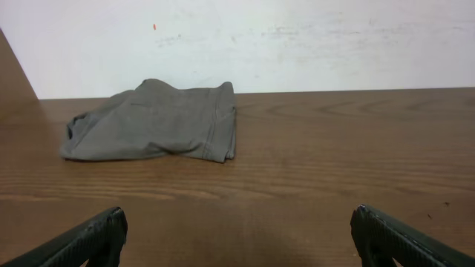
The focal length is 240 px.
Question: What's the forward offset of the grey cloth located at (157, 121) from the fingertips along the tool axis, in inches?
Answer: 13.2 in

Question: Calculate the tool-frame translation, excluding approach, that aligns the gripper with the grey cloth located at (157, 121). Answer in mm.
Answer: left: 149 mm; down: 100 mm

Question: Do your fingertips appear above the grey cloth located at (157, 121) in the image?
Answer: no

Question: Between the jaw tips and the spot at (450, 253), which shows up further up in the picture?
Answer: the jaw tips

